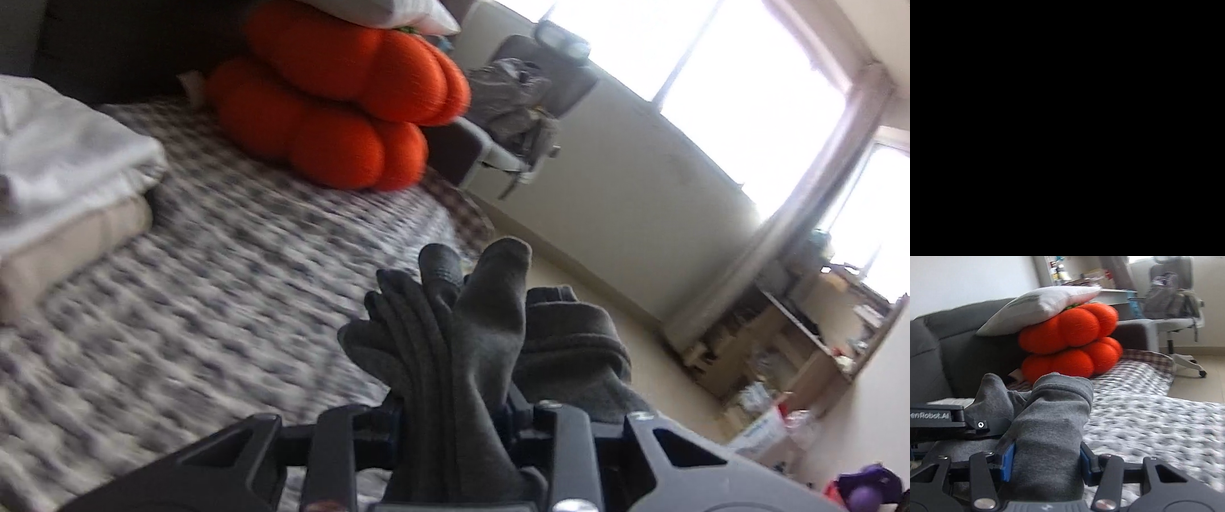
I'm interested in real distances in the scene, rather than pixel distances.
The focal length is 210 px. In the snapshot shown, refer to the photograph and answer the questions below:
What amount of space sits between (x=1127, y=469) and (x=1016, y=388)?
0.66 meters

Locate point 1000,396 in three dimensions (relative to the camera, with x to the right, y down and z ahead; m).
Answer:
(-0.065, 0.012, 0.194)

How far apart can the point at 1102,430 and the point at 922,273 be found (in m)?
1.08

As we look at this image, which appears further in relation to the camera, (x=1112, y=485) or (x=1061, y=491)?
(x=1061, y=491)

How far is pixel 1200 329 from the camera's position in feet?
5.92

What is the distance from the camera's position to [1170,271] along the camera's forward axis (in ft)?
4.60

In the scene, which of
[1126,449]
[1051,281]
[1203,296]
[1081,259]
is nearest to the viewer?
[1126,449]

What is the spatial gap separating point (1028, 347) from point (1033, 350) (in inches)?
1.01

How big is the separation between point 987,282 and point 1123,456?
119.6cm

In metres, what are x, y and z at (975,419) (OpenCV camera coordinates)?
(-0.079, 0.031, 0.165)

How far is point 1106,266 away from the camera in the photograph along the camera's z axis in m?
1.95

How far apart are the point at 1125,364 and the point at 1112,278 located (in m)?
1.62

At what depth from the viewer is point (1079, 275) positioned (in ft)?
6.33

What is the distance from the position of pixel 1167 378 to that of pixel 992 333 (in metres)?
0.68

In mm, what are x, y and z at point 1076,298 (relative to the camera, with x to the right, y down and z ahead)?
(37, -305, 696)

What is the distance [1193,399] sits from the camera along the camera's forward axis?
1123 mm

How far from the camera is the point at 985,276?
1047mm

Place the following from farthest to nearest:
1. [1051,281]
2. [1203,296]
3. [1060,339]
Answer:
[1203,296] > [1051,281] > [1060,339]

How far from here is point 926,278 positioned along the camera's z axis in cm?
75.9

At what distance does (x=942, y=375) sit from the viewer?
2.107ft

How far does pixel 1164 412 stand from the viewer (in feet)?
1.14

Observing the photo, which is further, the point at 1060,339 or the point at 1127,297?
the point at 1127,297
